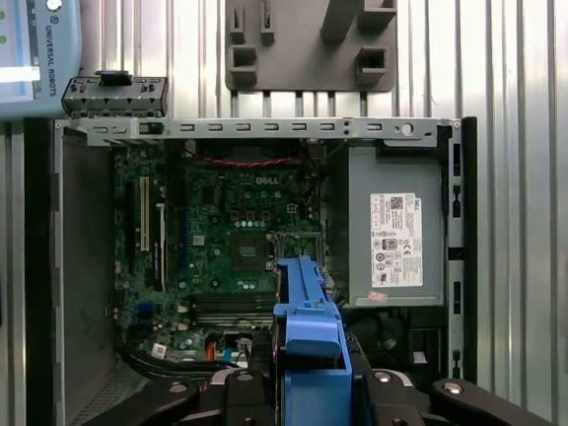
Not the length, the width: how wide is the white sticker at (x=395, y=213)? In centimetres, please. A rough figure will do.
Around 4 centimetres across.

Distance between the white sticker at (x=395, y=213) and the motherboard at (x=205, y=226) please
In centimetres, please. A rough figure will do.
Somewhere around 23 centimetres.

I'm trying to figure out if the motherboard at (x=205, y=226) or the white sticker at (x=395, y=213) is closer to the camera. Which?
The white sticker is nearer.

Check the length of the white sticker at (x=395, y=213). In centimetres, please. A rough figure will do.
It's about 8 centimetres long.

